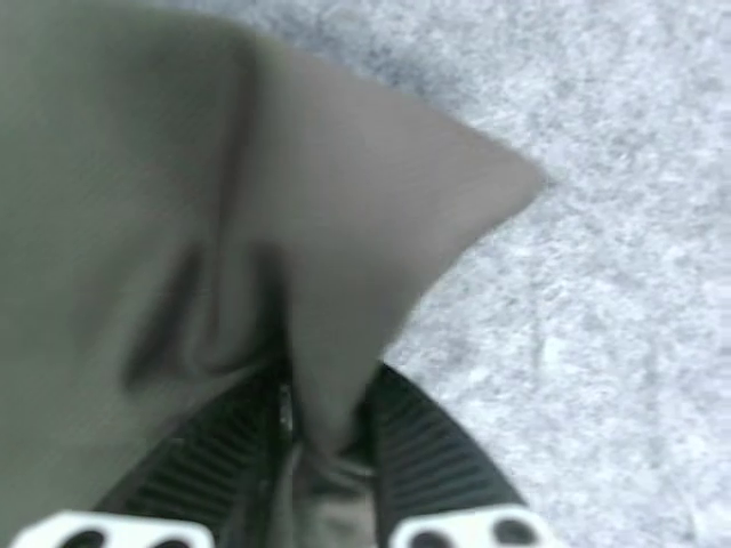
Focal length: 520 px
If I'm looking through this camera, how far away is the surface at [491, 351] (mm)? ~137mm
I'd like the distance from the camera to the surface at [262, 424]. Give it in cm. ~10cm
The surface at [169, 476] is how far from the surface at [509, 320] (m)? ~0.09m
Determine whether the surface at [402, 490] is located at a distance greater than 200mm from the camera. No
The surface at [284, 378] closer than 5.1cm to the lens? No
